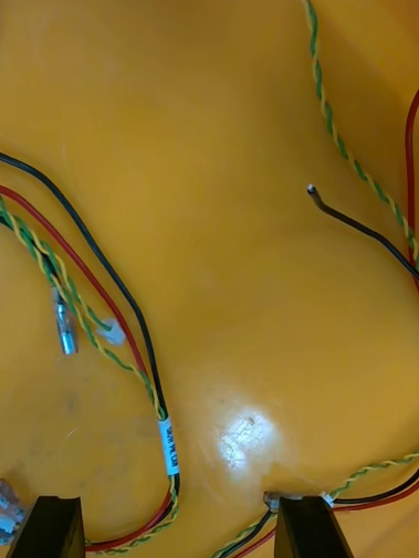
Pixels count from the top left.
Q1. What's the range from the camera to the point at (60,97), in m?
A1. 0.113 m

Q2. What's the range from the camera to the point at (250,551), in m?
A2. 0.184 m

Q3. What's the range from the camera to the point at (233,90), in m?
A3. 0.120 m

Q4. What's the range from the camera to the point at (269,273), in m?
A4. 0.140 m

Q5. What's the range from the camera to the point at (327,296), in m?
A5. 0.147 m

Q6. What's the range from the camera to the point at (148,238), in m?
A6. 0.129 m

